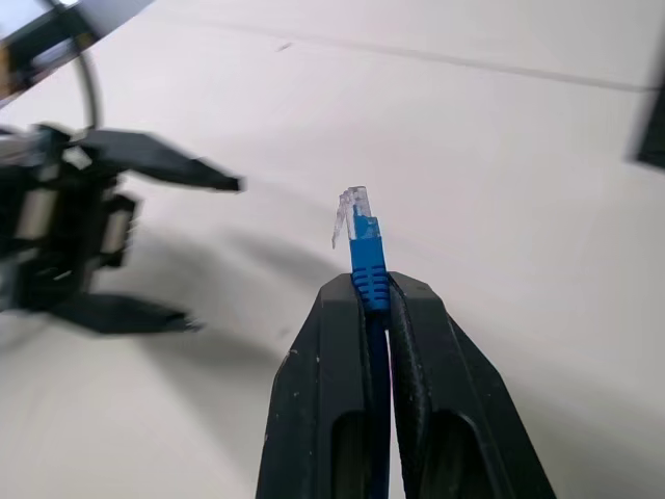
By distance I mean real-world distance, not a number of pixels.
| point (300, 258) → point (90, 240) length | 11 centimeters |
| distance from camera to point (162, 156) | 16 centimeters |
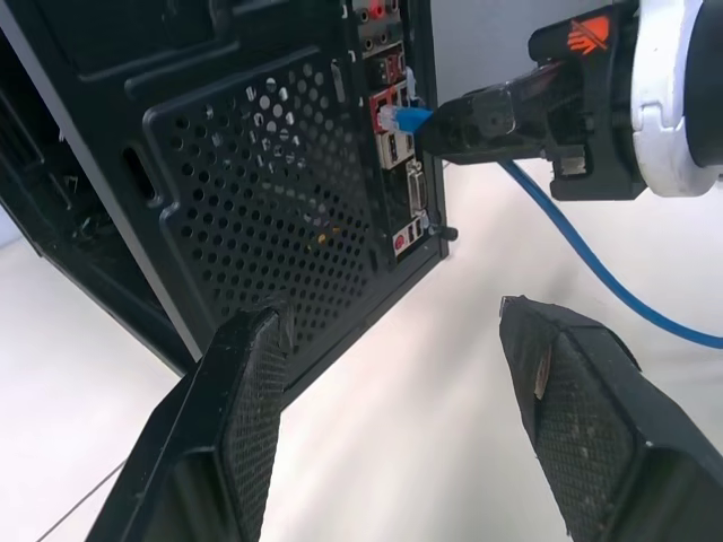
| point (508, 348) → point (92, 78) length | 15 centimeters |
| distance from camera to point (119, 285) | 37 centimeters |
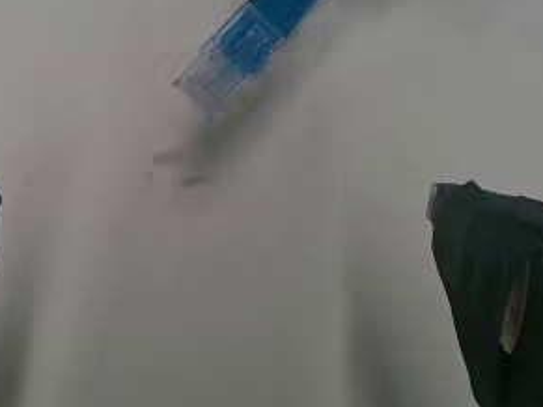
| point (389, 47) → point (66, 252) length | 9 centimeters |
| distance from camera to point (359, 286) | 15 centimeters |
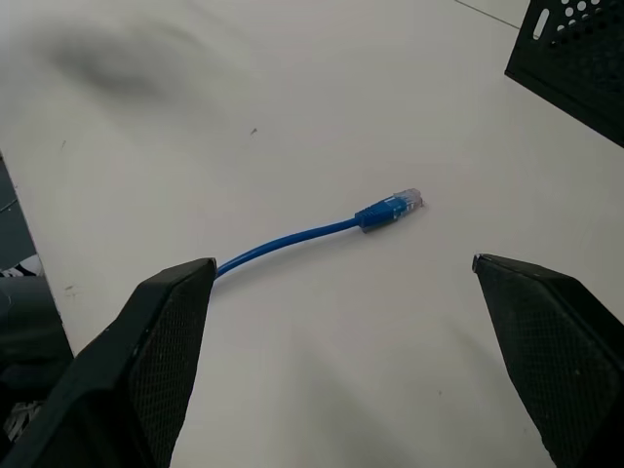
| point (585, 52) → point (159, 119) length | 29 centimeters |
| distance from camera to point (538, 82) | 26 centimeters |
